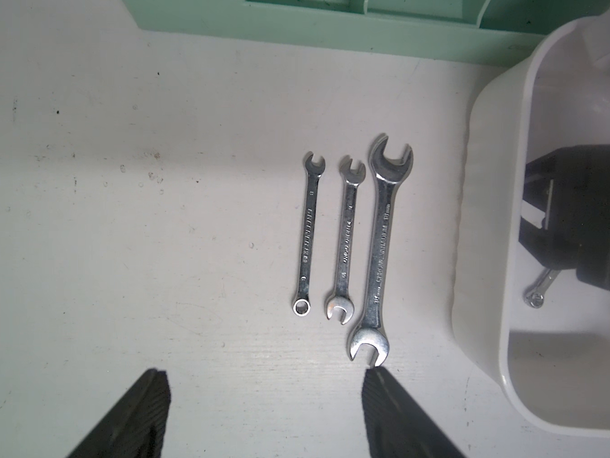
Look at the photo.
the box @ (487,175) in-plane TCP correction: 16cm to the right; 1cm up.
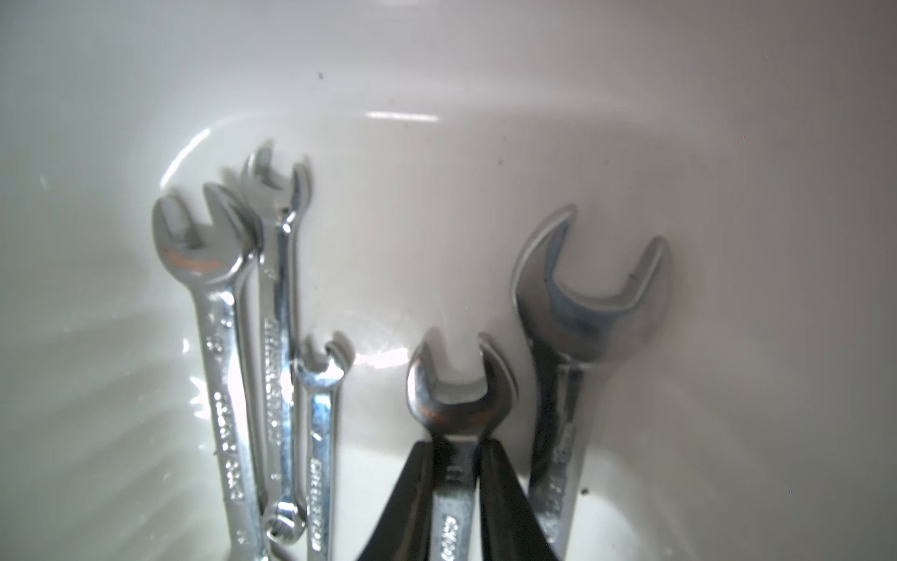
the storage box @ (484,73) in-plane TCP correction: 1cm to the right; 9cm up.
